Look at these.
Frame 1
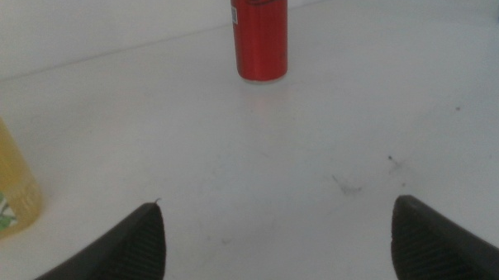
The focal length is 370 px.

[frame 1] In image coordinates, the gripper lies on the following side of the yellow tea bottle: right.
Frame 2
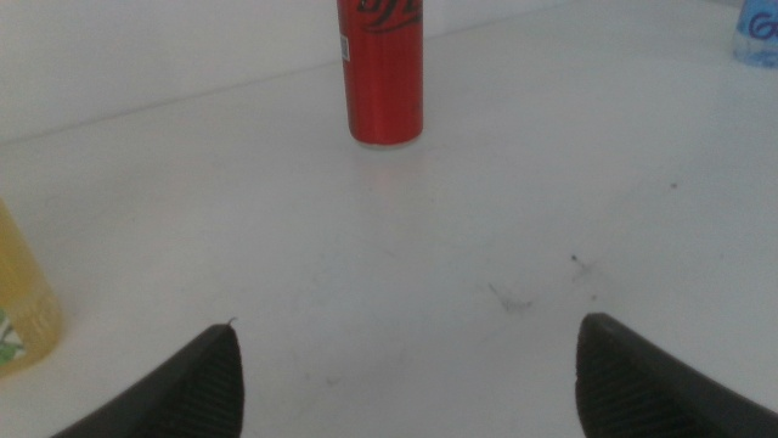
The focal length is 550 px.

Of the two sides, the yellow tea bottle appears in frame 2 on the left.
